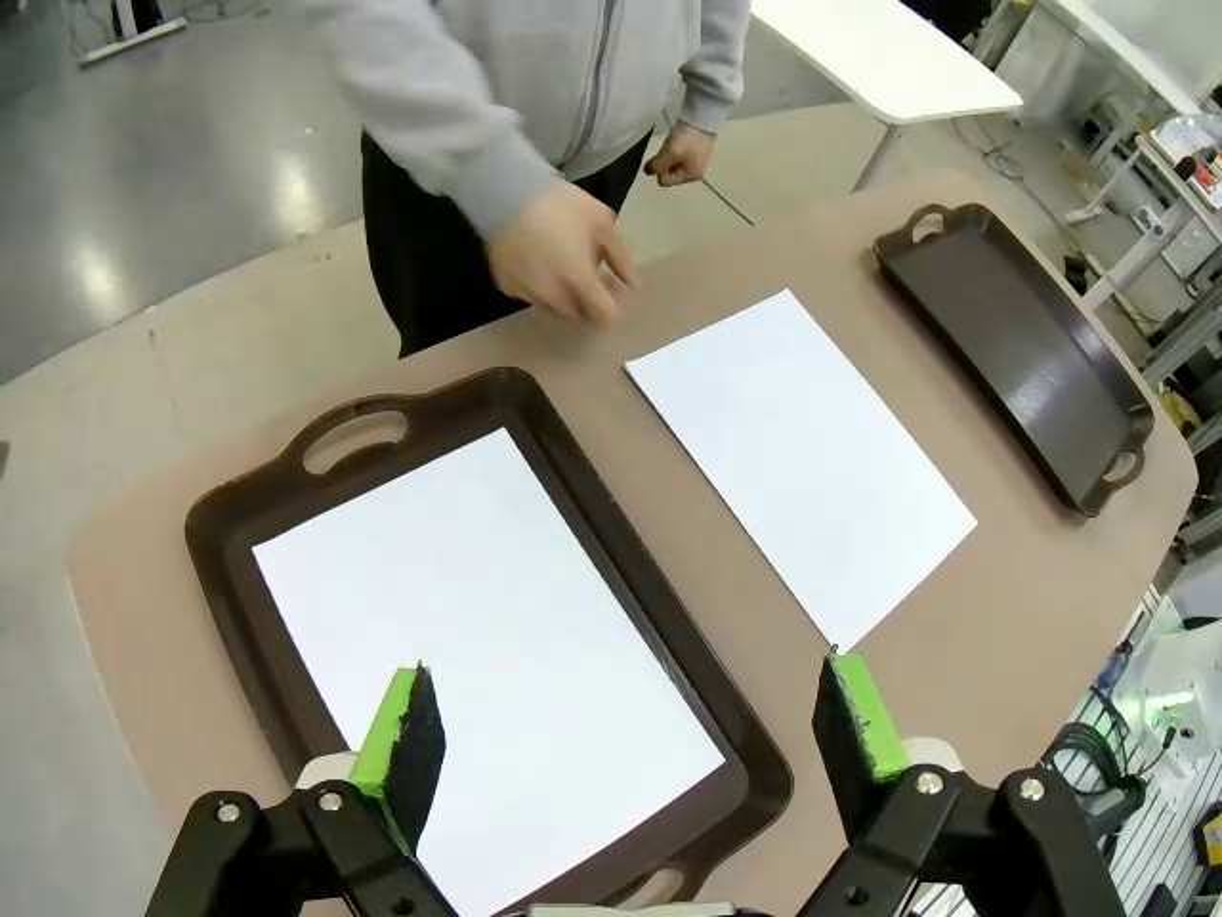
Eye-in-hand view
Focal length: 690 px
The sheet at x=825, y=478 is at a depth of 57.5 cm.
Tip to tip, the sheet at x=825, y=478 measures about 29.6 cm.
